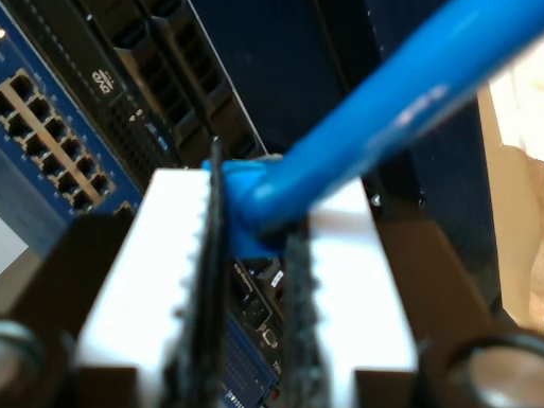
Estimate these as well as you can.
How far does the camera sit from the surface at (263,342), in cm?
Close to 49.5 centimetres.

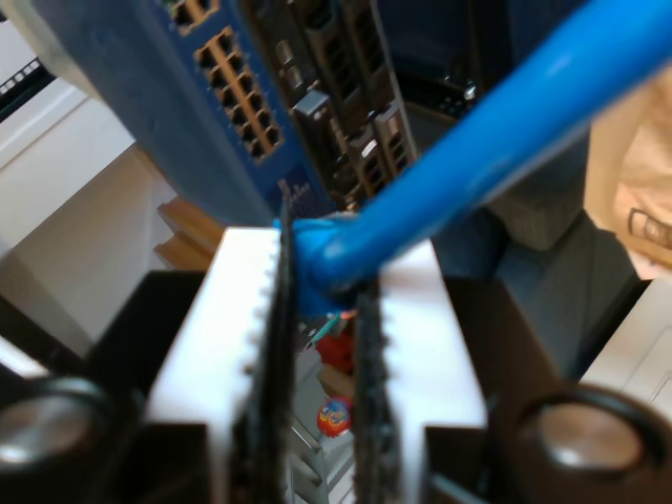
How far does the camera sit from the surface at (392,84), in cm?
Close to 45.6 centimetres.

